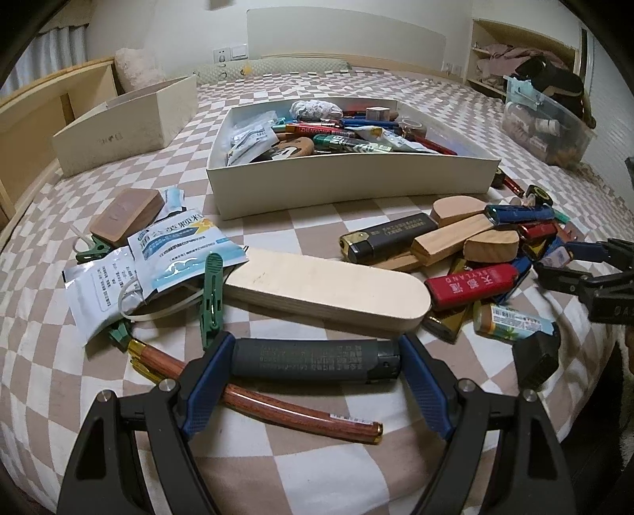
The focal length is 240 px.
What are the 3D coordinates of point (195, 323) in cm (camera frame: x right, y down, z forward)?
(-6.8, 3.0, 12.6)

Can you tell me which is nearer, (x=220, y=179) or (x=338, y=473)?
(x=338, y=473)

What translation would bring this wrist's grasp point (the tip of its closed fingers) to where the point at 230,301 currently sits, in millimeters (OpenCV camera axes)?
(-51, -17, 8)

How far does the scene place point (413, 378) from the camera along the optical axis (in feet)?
0.290

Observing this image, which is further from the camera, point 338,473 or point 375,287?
point 375,287

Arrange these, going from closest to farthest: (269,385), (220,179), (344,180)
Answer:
(269,385), (220,179), (344,180)

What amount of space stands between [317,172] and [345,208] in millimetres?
41

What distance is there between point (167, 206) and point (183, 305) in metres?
0.118

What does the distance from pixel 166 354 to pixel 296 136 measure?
243 mm

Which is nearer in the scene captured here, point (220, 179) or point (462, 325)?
point (462, 325)

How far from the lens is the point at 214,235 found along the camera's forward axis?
14.6cm

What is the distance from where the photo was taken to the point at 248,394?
0.313ft

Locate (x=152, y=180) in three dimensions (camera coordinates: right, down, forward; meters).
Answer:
(-0.213, -0.120, 0.252)

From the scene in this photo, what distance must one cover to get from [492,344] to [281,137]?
28.5 cm

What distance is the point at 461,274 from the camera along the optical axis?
131mm

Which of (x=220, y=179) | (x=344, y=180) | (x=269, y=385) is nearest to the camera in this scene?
(x=269, y=385)

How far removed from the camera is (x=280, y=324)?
0.131 metres

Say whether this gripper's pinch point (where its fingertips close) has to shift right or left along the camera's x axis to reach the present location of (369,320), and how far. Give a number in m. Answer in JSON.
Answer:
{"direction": "right", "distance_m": 0.028}

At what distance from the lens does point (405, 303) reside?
0.123 m

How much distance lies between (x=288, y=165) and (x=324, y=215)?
2.05 inches

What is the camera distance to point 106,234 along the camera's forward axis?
0.503 ft

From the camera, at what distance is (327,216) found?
0.649 feet

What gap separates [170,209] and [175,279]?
100 millimetres

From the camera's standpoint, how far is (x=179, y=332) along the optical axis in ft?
0.398

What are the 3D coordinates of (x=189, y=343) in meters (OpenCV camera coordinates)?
(-0.069, 0.039, 0.117)

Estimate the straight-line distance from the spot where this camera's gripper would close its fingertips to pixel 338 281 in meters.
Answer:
0.032

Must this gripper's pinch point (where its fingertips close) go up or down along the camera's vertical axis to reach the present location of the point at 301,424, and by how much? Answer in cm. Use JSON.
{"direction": "down", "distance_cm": 2.9}
